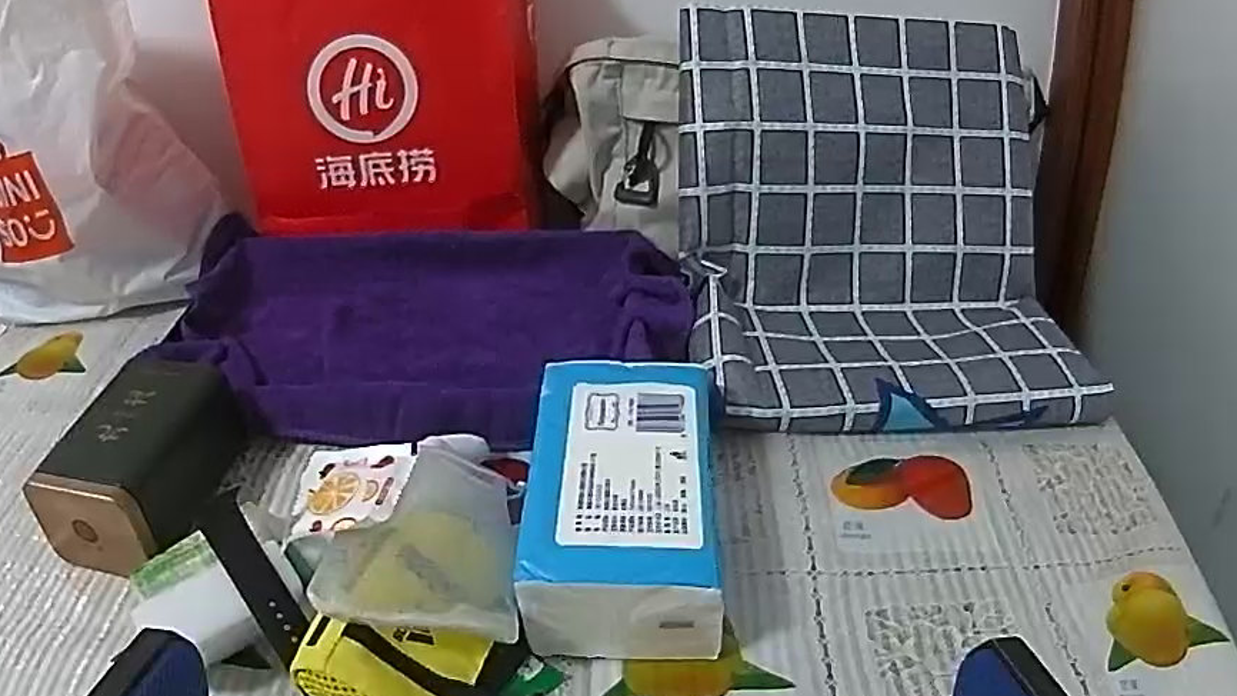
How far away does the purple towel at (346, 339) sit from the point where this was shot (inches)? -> about 24.1 inches
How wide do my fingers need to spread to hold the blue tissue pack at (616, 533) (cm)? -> about 8.6 centimetres
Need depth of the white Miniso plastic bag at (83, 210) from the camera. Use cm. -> about 57.7 centimetres
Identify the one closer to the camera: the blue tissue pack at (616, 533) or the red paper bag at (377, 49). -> the blue tissue pack
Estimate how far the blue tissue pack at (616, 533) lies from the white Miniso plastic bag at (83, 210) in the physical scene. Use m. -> about 0.479 metres
